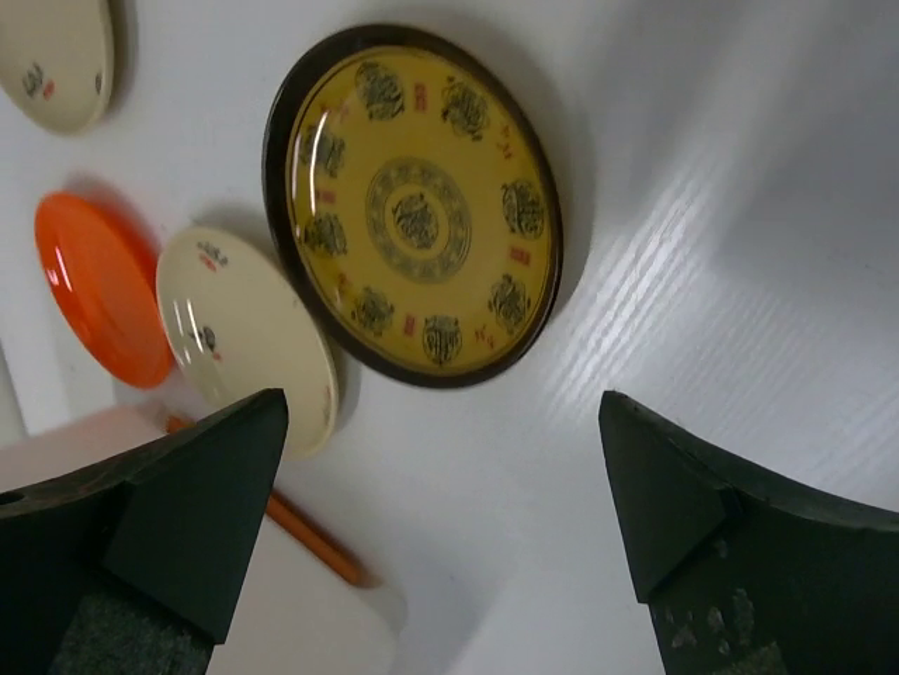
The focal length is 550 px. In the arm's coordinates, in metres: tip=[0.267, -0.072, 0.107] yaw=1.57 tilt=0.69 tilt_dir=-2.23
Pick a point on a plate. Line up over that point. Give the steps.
Plate: at (413, 203)
Going straight down, the gripper lands at: (574, 294)
Error right in the picture ≈ -0.071 m
Error up in the picture ≈ 0.029 m
Picture right, in the arm's axes = (cos(yaw), sin(yaw)) = (cos(1.57), sin(1.57)) = (0.001, 1.000)
Picture up, in the arm's axes = (-sin(yaw), cos(yaw)) = (-1.000, 0.001)
Move = error right × picture right + error up × picture up = -0.071 × (0.001, 1.000) + 0.029 × (-1.000, 0.001) = (-0.029, -0.071) m
Target = tip + move = (0.267, -0.072) + (-0.029, -0.071) = (0.238, -0.143) m
Distance to move = √((-0.029)² + (-0.071)²) = 0.077 m
Lined up before the move (within 0.02 m)? 0.077 ≥ 0.02, so no
